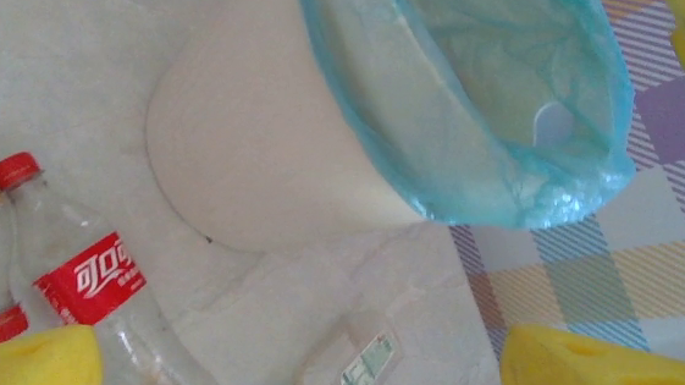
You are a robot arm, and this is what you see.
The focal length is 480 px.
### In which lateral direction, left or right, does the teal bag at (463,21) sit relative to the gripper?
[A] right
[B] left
A

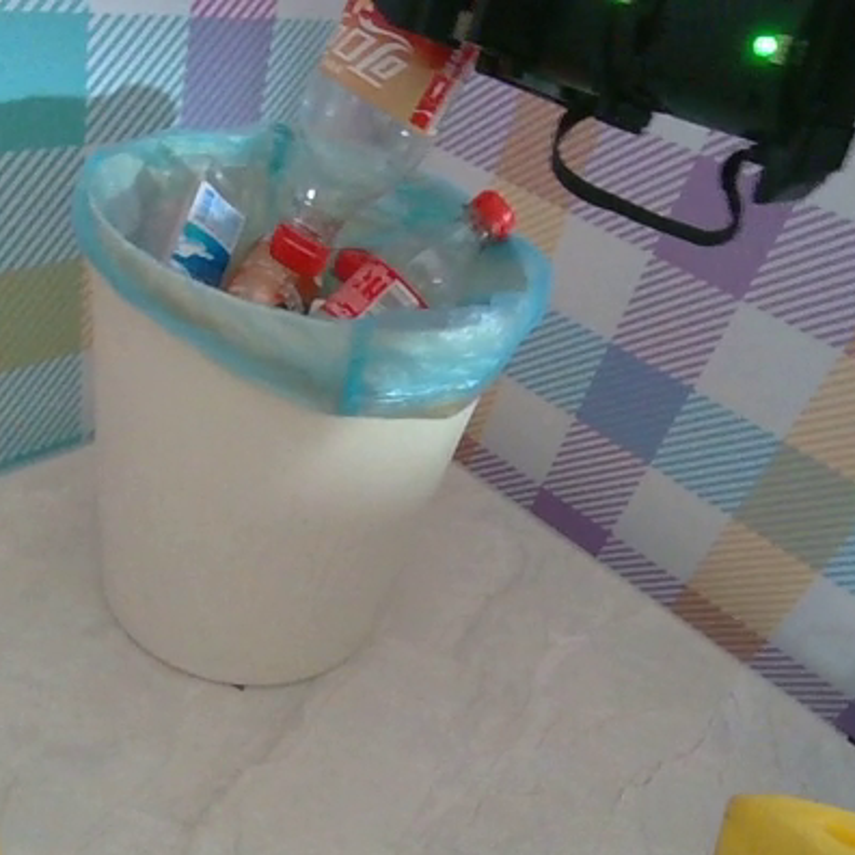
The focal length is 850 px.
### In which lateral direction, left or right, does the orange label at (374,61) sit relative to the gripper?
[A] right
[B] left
A

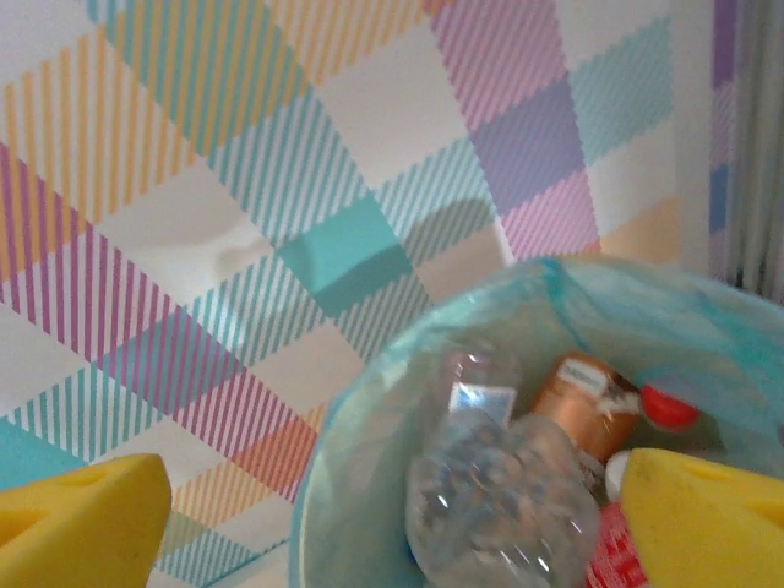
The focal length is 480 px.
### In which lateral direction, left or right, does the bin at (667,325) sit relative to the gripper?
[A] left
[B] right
B

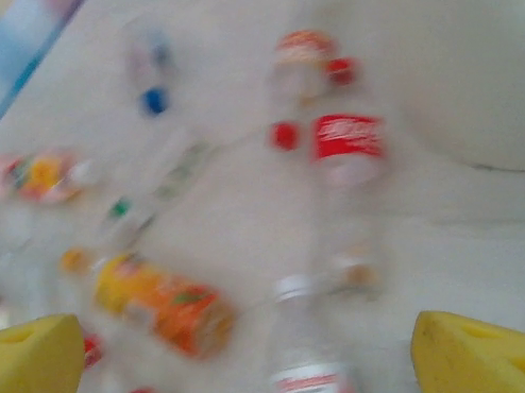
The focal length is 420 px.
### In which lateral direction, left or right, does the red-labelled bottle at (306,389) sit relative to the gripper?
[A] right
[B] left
A

